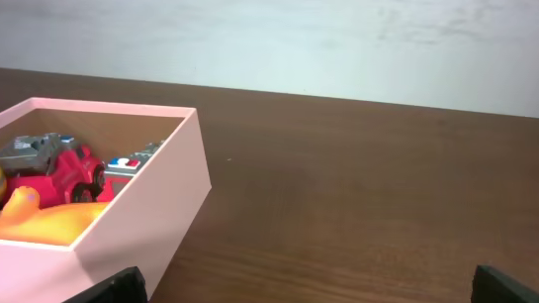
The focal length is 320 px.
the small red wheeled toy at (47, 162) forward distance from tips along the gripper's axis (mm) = 199
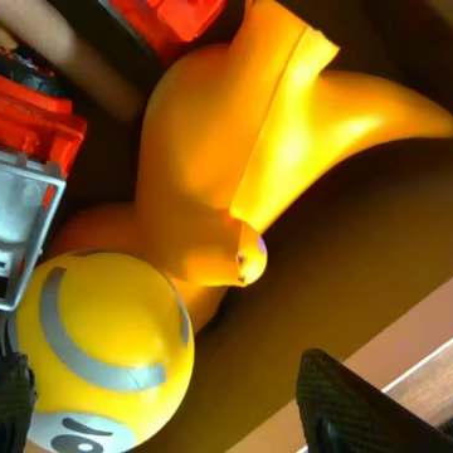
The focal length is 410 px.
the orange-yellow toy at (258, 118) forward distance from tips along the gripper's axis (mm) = 43
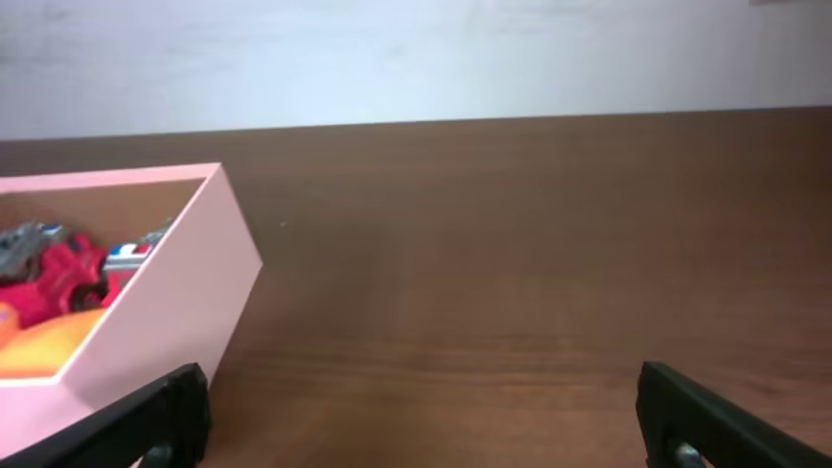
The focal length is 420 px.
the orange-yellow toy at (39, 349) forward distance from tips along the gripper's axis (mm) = 116
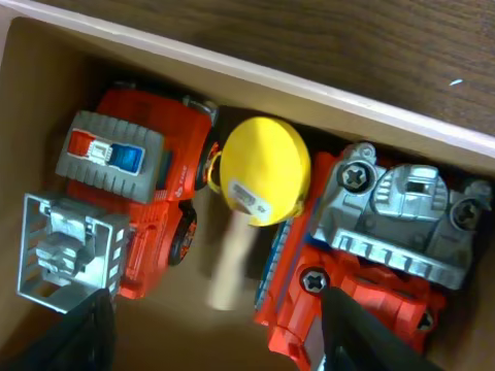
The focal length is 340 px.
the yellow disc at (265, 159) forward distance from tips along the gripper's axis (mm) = 79
